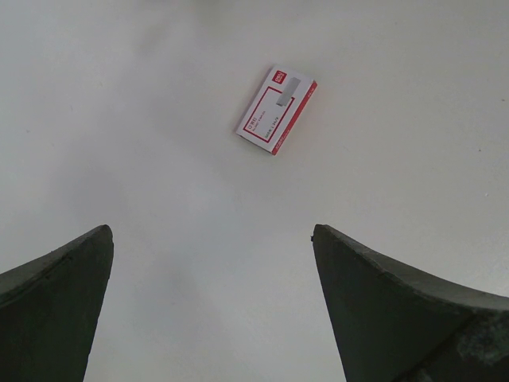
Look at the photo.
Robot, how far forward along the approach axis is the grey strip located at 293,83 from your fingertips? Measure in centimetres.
Around 17.4 centimetres to go.

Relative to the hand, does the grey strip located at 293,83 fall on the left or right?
Right, no doubt.

